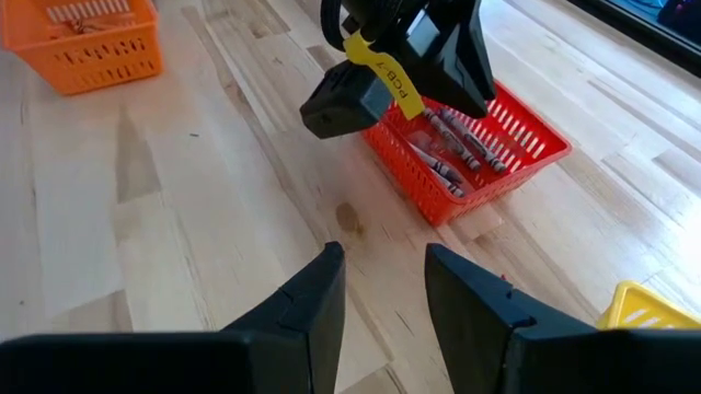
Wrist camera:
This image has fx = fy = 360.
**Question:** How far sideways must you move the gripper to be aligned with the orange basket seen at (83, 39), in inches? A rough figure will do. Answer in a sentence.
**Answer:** The lateral shift required before the jaws line up with the orange basket seen at (83, 39) is 9 inches left.

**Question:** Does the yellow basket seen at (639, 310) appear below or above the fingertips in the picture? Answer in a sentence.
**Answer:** The yellow basket seen at (639, 310) appears below the fingertips in the picture.

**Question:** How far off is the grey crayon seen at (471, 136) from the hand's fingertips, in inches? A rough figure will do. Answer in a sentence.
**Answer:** From the end effector fingertips to the grey crayon seen at (471, 136) it is 9 inches.

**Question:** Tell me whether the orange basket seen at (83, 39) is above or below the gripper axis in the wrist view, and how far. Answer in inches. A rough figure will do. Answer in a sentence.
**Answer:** In end-effector coordinates, the vertical delta from the gripper's pointing axis to the orange basket seen at (83, 39) is 3 inches up.

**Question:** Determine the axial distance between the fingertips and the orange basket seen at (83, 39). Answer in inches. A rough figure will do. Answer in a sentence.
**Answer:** To be level with the orange basket seen at (83, 39), the gripper must still advance 9 inches.

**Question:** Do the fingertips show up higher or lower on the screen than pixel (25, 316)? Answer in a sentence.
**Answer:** In the photo, the fingertips appear higher than pixel (25, 316).

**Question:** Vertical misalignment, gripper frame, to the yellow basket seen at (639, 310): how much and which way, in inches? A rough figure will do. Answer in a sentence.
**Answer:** The TCP, moving up or down in the tool frame to center on the yellow basket seen at (639, 310), needs to go 3 inches down.

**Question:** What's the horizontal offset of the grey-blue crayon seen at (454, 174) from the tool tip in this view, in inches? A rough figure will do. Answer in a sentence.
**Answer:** The lateral offset of the grey-blue crayon seen at (454, 174) from the gripper fingertips is 3 inches right.

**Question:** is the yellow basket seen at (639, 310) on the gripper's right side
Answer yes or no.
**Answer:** yes

